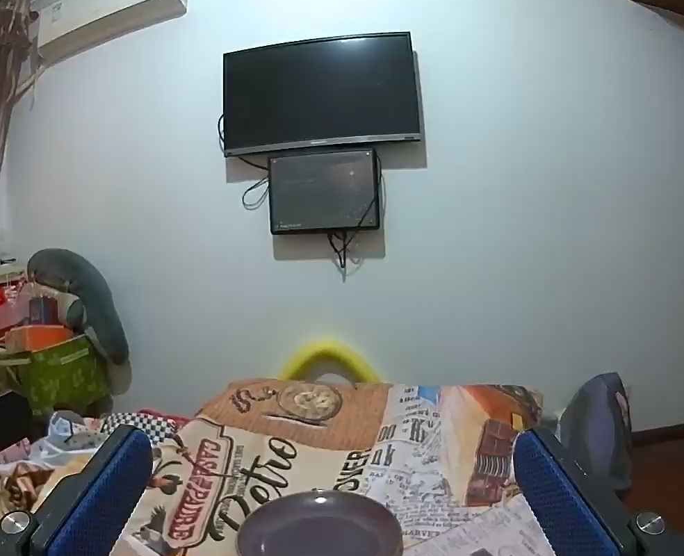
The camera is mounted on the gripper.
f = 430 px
What is the depth value of the spot at pixel column 312, row 156 in cm?
roughly 149 centimetres
Pick the farther one: the spot at pixel column 181, row 342 or the spot at pixel column 405, row 495.
the spot at pixel column 181, row 342
Checking: how far is the spot at pixel column 312, row 156 from the spot at pixel column 405, row 495 in cm?
roughly 121 centimetres
Is it more than 300 centimetres from the camera to the spot at pixel column 319, row 108? Yes or no?
no
